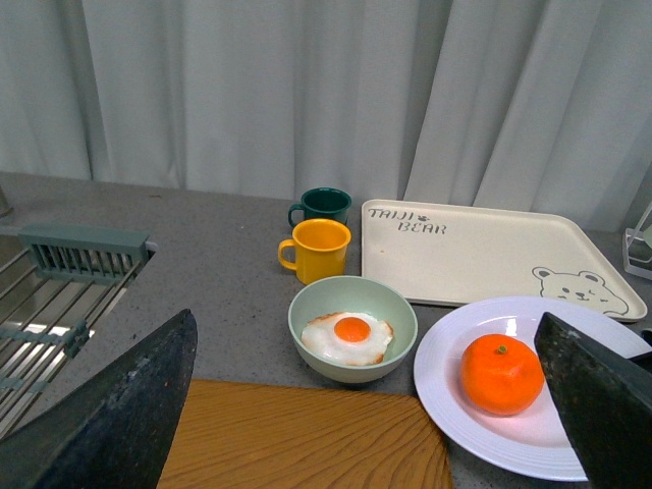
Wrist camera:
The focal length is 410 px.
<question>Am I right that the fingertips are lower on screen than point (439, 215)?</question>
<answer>Yes.</answer>
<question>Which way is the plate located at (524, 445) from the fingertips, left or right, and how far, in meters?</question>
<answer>Right 0.17m.</answer>
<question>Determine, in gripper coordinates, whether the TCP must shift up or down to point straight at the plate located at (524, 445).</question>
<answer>Down.</answer>
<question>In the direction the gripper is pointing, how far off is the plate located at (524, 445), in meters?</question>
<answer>0.14m.</answer>
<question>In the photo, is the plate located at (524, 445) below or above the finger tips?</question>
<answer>Below.</answer>
